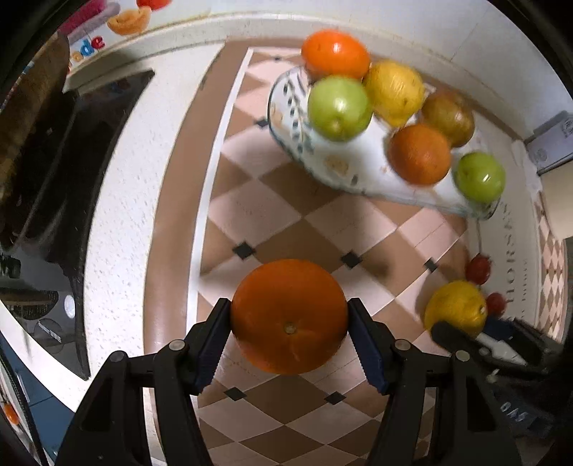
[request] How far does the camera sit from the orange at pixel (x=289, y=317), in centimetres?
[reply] 9.3
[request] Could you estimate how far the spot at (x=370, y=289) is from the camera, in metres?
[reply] 0.162
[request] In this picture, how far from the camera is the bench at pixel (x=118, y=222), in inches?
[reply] 6.3
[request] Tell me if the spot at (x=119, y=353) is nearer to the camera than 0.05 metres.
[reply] No.
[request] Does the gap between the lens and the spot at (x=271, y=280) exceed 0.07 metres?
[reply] Yes.
